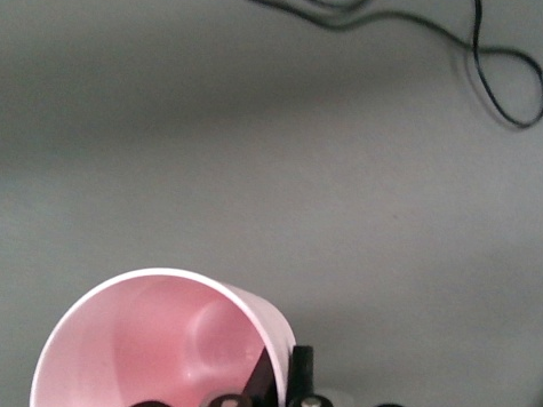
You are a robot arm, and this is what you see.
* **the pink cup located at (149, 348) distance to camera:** 8.2 in.
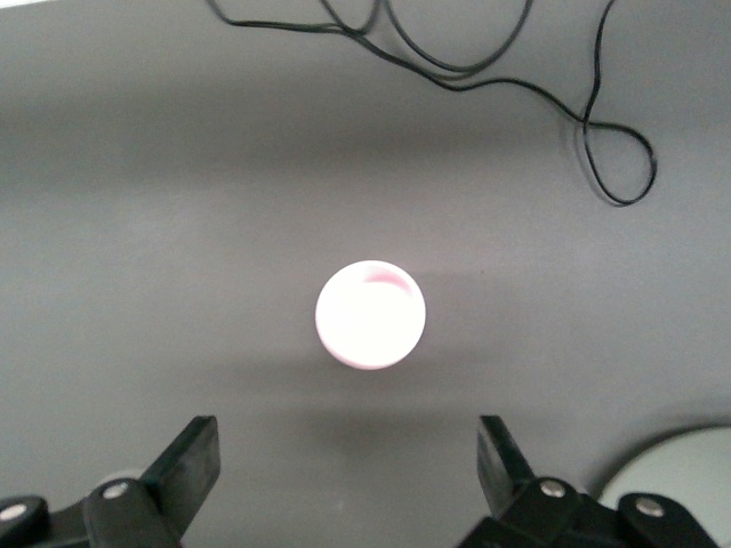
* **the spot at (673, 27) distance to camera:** 13.9 in.
